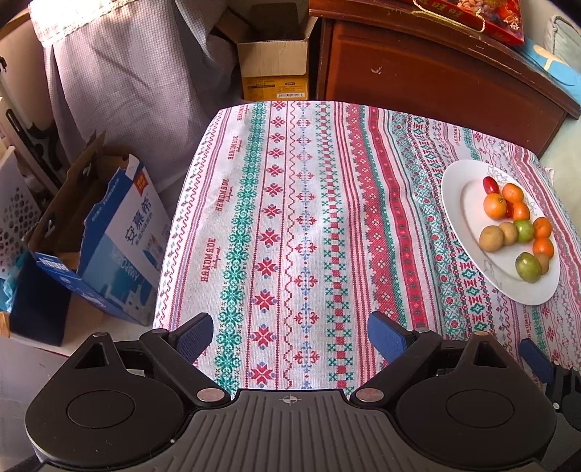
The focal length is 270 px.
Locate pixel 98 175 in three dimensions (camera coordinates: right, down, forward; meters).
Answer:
(-0.364, -0.143, 0.404)

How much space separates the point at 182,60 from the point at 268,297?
39.1 centimetres

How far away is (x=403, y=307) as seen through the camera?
0.210 m

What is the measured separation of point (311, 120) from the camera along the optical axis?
31.9 centimetres

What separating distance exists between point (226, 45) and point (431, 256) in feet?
1.540

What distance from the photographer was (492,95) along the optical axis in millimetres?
277

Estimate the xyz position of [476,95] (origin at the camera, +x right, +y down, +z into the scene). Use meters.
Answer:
(0.279, -0.235, 0.286)

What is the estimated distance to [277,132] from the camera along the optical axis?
0.315m

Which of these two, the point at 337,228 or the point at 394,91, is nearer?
the point at 337,228

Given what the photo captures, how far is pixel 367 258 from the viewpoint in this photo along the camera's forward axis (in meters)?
0.233

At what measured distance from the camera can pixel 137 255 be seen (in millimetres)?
447

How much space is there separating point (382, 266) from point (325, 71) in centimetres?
27.8

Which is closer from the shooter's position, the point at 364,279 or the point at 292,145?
the point at 364,279

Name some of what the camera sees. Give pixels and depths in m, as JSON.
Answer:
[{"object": "patterned tablecloth", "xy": [290, 217], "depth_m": 0.248}]

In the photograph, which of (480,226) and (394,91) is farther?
(394,91)

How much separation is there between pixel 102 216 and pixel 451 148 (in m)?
0.520

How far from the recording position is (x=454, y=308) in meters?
0.210

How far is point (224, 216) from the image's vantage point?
0.245 meters
